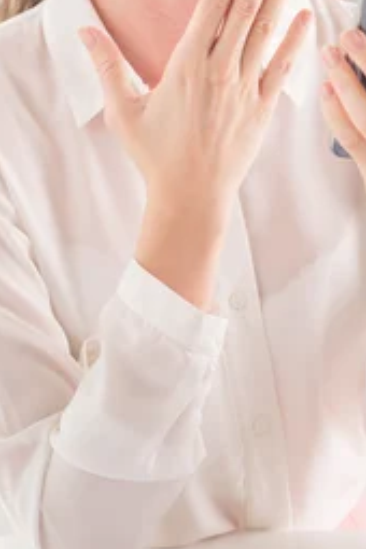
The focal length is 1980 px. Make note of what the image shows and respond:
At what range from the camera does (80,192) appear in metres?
1.61

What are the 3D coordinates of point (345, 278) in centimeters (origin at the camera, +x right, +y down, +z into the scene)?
(13, 0, 163)

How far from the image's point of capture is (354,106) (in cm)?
144

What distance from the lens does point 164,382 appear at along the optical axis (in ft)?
4.61

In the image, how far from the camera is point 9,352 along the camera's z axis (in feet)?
4.94

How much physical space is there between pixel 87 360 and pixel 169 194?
0.19 m

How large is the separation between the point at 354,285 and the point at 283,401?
0.11 meters

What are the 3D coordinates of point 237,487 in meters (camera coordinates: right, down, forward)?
(0.04, 0.17, 1.58)

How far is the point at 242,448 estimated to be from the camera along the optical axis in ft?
5.21

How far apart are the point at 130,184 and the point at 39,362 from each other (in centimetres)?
20

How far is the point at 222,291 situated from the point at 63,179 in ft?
0.52

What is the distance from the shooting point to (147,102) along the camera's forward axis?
1.48m

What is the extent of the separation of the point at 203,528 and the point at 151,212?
28 centimetres

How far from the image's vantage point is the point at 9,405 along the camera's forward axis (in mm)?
1504

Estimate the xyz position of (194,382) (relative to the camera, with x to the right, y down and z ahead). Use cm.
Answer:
(1, 8, 141)

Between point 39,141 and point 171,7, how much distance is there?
0.17 meters

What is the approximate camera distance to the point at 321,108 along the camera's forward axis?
162cm

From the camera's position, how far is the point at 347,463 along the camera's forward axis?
1.65m
